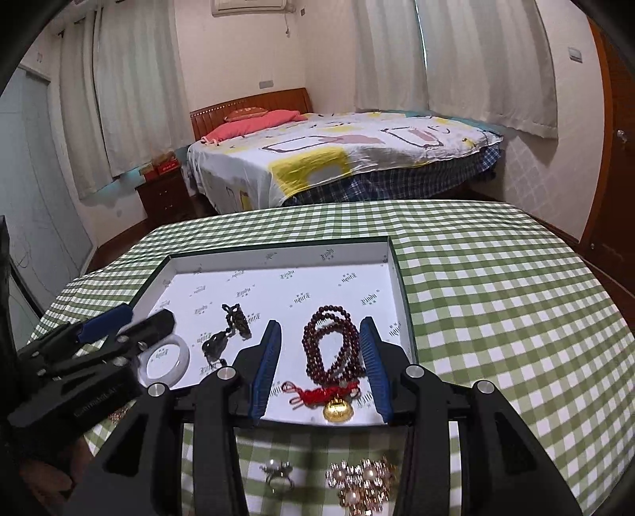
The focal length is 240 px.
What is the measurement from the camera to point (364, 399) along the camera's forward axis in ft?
0.545

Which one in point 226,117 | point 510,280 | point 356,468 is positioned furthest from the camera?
point 226,117

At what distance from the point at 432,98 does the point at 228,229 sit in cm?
166.4

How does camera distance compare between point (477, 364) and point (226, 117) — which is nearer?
point (477, 364)

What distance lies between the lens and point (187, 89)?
1681mm

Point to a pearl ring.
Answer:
(277,472)

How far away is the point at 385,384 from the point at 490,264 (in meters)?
0.279

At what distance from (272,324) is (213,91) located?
8.999 ft

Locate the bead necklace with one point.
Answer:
(329, 345)

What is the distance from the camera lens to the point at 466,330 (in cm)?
19.9

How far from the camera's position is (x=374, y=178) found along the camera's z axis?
2.178ft

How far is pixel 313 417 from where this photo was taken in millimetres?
159

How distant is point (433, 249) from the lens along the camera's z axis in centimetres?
30.8

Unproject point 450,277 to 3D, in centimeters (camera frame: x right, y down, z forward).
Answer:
(15.3, 1.4, 26.0)

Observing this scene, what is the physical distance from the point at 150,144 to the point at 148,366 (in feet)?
7.884

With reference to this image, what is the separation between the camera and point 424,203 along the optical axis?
0.461 metres

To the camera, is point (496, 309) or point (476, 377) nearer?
point (476, 377)

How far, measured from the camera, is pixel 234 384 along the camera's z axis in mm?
72

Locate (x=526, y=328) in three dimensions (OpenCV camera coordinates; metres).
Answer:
(0.212, 0.065, 0.180)

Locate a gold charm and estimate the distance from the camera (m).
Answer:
(337,409), 0.157 m
